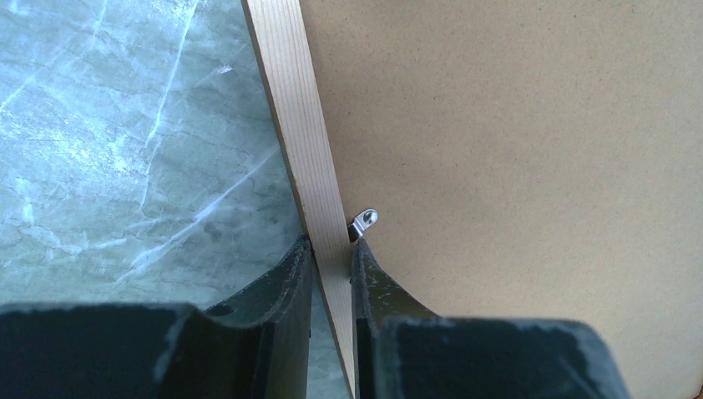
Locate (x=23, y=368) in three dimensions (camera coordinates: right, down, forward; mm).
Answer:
(-28, 15, 31)

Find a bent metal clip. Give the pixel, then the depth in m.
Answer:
(366, 221), 0.157 m

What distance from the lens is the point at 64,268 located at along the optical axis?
13.0 centimetres

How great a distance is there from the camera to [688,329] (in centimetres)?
28.9

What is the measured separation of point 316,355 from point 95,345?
167 millimetres

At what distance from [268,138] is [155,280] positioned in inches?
2.86

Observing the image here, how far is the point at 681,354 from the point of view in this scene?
0.300 metres

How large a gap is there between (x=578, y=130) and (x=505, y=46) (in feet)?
0.212

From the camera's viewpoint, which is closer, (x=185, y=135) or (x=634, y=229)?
(x=185, y=135)

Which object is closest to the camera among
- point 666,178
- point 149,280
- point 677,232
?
point 149,280

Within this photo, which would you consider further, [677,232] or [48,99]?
[677,232]

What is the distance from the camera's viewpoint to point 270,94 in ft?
0.403

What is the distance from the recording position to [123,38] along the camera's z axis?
11.2 centimetres

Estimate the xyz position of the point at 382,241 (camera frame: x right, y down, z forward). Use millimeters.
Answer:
(14, 19, 166)

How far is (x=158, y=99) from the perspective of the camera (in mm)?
121

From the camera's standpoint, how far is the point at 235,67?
125 mm

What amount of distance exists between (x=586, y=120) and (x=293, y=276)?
0.167 m

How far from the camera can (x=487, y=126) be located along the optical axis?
0.530 feet
